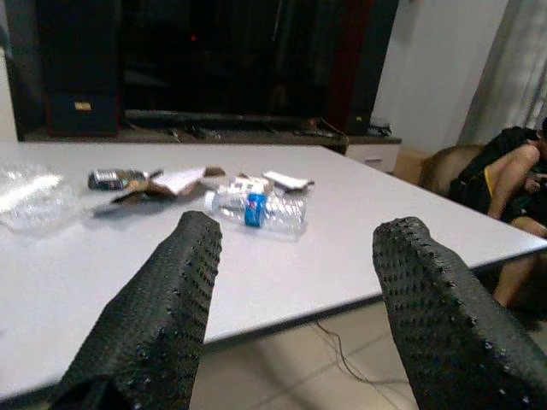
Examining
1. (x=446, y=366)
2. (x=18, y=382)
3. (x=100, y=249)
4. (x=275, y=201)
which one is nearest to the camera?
(x=446, y=366)

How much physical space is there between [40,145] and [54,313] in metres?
0.635

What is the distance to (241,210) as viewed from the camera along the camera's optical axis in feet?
1.816

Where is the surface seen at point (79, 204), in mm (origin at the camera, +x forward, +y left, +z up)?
(505, 283, -5)

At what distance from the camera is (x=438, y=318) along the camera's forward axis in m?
0.068

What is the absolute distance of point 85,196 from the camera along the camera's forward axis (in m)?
0.547

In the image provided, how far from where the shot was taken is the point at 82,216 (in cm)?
48.1

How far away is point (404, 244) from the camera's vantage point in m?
0.086

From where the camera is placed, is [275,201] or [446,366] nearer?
[446,366]

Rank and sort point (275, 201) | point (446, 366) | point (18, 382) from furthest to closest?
point (275, 201), point (18, 382), point (446, 366)

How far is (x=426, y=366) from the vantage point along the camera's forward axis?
0.072 meters

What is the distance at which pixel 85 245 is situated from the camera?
1.351ft

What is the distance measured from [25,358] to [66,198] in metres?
0.286

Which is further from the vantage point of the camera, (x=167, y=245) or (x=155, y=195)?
(x=155, y=195)

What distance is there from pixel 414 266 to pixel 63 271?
0.383 metres

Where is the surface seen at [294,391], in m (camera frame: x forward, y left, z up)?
(1.068, -0.068, -0.591)

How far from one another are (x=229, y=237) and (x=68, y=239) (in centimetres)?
19.7

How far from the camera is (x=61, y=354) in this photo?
263 mm

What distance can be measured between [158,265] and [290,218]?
17.18 inches

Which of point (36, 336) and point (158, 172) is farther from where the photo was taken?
point (158, 172)

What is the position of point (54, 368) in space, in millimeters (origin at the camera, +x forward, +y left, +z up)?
(252, 159, -122)

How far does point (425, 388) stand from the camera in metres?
0.072

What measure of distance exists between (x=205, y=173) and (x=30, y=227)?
0.260 metres
